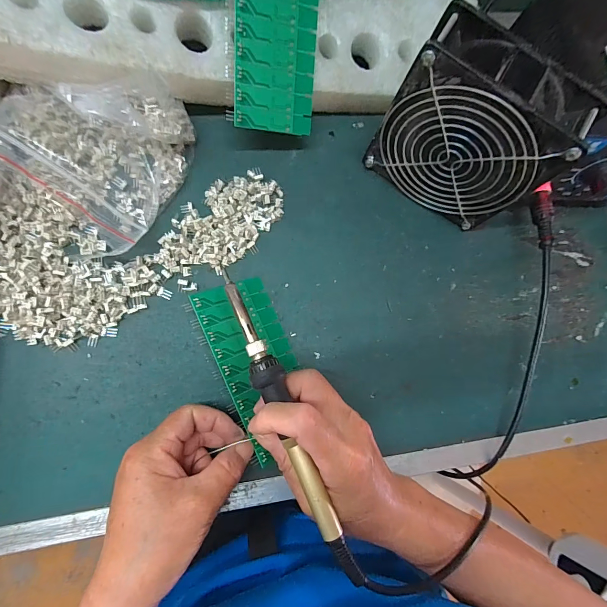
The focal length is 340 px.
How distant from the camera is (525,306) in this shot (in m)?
0.324

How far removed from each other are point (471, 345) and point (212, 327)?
0.748ft

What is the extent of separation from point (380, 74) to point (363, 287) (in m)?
0.179

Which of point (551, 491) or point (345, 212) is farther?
point (551, 491)

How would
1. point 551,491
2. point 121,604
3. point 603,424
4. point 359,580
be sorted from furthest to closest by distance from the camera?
point 551,491 → point 603,424 → point 359,580 → point 121,604

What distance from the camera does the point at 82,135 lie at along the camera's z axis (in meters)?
0.280

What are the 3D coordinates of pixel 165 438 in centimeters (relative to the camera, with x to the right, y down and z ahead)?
(-8.8, 8.6, 20.7)

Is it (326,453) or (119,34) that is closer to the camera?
(326,453)

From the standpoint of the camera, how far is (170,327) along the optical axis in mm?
274

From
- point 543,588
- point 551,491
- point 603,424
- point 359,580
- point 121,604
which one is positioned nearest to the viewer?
point 121,604

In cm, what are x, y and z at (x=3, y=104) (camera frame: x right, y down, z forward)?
(-22.0, -14.4, 25.6)

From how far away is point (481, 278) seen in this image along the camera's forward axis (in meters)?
0.325

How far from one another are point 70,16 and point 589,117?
0.343 meters

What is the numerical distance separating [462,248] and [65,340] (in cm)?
34.6

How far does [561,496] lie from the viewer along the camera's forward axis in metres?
1.103

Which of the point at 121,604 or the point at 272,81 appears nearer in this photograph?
the point at 121,604

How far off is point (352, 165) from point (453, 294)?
15.0cm

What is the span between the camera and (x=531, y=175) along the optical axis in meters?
0.245

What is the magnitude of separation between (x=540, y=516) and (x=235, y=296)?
53.78 inches

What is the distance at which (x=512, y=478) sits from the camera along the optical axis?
1.096 meters

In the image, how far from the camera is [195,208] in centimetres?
29.1

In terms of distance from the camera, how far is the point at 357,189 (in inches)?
12.63

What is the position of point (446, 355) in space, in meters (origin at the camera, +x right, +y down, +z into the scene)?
(0.127, 0.047, 0.308)
